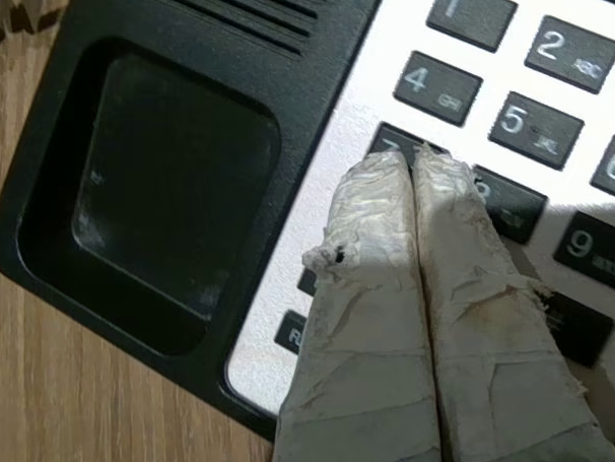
| the keypad at pixel (573, 79) distance to camera (cm) | 12 |
